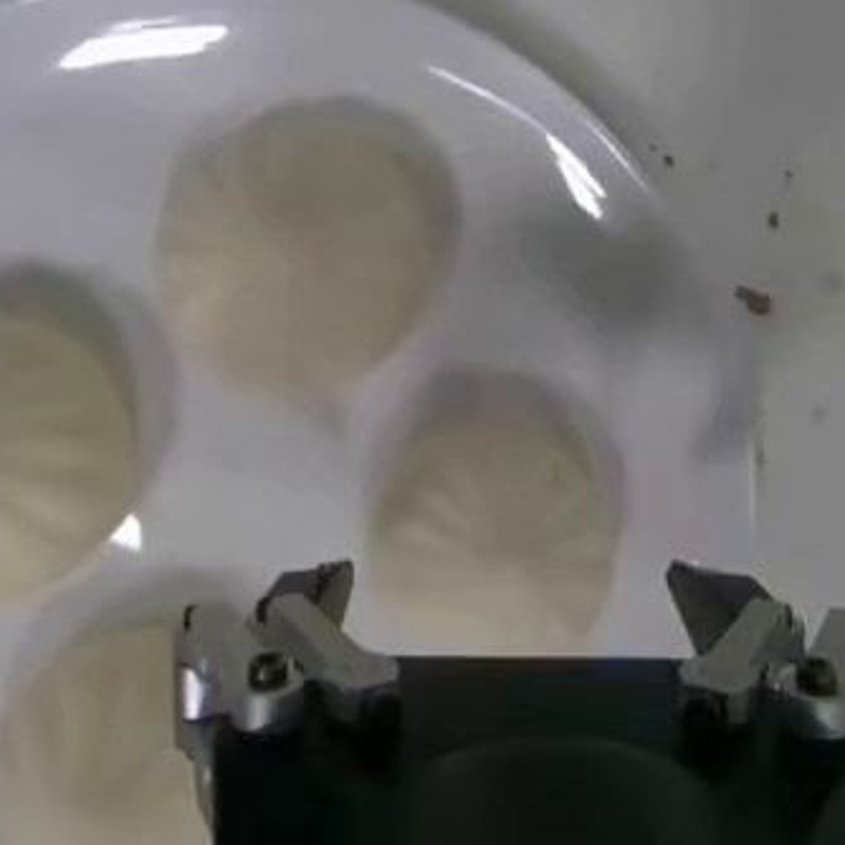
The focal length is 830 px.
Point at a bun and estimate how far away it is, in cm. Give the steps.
Location: (304, 239)
Edge pixels: (208, 357), (399, 118)
Apparent size = √((399 - 208)² + (357 - 118)²) = 306 px
Real size ≈ 9.5 cm
Distance = focal length · real size / apparent size = 830 · 9.5 / 306 = 25.8 cm
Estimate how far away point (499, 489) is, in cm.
27.6
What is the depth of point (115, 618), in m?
0.256
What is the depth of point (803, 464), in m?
0.303
